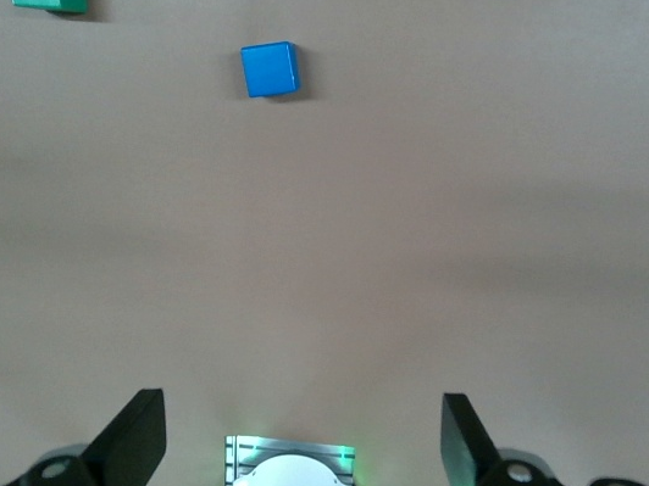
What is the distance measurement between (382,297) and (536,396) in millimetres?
272

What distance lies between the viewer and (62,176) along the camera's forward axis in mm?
583

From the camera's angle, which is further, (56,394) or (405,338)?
(56,394)

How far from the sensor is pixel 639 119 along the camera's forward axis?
518mm

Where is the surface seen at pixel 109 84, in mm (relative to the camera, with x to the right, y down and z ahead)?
(-246, -181, 539)

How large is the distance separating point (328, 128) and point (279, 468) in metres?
0.489

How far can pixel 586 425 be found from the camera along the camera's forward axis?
0.677 metres

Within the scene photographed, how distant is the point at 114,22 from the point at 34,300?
0.384 meters

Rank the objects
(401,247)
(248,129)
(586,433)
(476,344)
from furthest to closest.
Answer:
(586,433), (476,344), (401,247), (248,129)

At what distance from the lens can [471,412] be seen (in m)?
0.131

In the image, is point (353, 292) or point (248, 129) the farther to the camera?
point (353, 292)

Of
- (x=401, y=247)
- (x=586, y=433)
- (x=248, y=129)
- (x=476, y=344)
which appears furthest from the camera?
(x=586, y=433)

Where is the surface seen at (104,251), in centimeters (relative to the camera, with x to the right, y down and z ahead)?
(-28.4, 1.1, 61.8)

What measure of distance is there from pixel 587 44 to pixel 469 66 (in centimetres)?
12.8

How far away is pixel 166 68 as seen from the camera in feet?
1.737

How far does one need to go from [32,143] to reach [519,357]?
0.681 meters

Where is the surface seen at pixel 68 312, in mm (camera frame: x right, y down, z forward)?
(-349, 95, 656)

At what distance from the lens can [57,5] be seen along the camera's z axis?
0.466 meters

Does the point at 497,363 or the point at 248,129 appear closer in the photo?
the point at 248,129

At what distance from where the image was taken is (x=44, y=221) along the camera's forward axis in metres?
0.607

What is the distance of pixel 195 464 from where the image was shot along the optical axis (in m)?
0.745

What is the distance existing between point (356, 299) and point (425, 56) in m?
0.308

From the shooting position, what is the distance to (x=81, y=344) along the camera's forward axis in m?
0.673
